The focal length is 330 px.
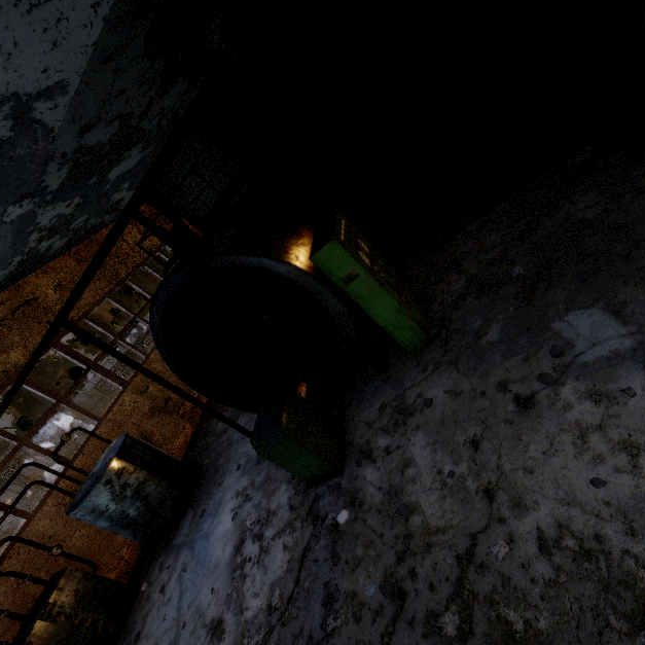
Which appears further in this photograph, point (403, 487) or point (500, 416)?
point (403, 487)

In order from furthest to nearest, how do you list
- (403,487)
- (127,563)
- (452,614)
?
(127,563) → (403,487) → (452,614)

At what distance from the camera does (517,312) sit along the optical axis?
4.60 metres

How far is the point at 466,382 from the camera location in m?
4.48

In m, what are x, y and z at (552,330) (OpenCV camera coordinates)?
(2.82, 0.09, 4.04)

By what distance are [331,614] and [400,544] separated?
3.82ft

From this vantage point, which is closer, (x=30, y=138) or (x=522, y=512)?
(x=522, y=512)

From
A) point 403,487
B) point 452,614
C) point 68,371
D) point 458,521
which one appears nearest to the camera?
point 452,614

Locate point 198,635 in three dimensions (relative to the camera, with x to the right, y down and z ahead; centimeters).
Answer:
(-196, 491, 515)

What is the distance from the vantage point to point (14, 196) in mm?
6674

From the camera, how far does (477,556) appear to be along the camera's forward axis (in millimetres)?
3142

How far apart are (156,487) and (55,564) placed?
8.29ft

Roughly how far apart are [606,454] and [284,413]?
3.65 metres

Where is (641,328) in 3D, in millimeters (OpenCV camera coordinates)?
(3232, 57, 3355)

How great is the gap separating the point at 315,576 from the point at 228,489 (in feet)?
11.8

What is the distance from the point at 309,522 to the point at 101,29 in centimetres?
851

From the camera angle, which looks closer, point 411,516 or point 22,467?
point 411,516

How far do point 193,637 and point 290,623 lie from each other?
230 cm

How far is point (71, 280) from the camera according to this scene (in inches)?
440

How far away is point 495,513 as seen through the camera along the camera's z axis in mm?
3257

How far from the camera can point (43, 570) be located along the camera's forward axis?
7.11 m

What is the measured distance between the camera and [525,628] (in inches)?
103

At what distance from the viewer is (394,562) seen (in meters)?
3.67
